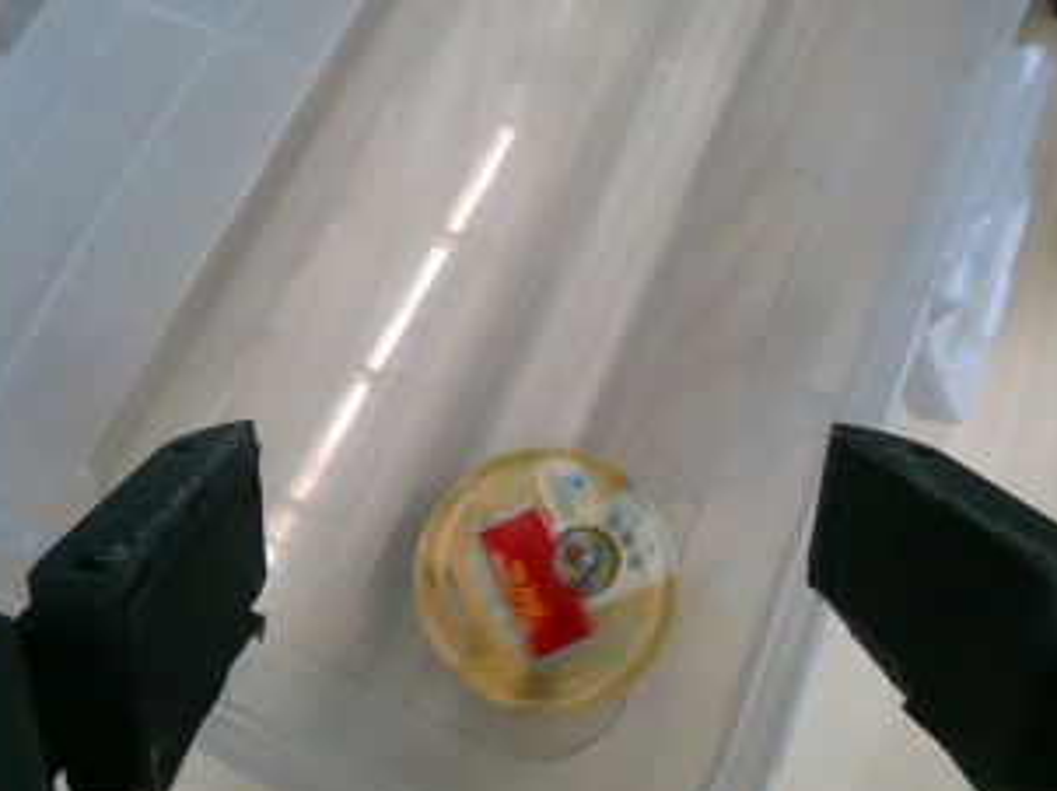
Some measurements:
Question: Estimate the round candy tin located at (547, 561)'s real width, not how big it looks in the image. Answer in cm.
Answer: 7.0

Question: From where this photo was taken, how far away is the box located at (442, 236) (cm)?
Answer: 26.3

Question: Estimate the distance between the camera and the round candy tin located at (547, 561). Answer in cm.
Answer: 20.5

